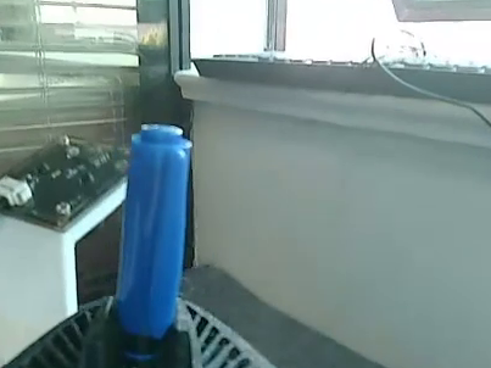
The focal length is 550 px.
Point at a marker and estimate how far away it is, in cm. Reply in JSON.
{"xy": [158, 162], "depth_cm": 10.2}
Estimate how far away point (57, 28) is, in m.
0.62
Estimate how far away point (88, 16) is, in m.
0.64
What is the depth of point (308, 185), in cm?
58.1
